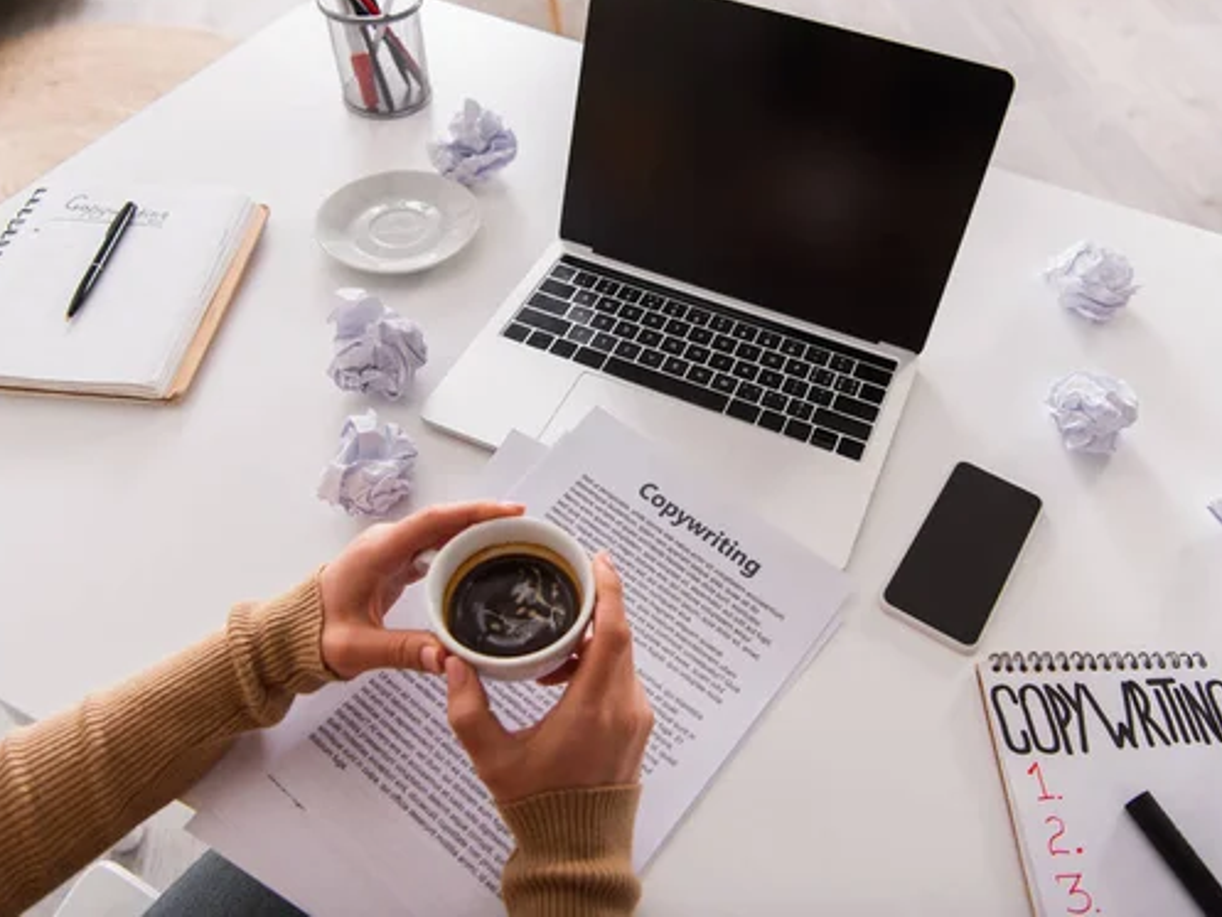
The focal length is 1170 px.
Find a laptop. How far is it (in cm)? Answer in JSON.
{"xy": [743, 251], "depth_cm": 80.4}
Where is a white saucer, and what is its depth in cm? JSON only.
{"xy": [397, 222], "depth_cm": 86.8}
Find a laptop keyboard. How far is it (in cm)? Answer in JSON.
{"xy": [706, 355], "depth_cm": 79.0}
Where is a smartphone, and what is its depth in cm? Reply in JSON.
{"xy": [962, 556], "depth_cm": 70.2}
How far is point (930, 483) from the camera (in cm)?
74.1
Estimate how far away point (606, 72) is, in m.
0.784
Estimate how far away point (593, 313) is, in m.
0.810
